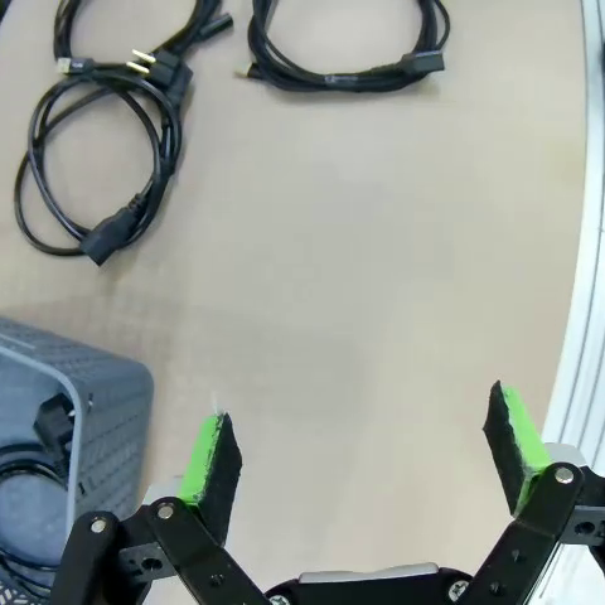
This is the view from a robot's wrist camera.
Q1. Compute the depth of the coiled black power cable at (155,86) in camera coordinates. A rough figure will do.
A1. 31 cm

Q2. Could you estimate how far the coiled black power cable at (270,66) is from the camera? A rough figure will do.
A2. 32 cm

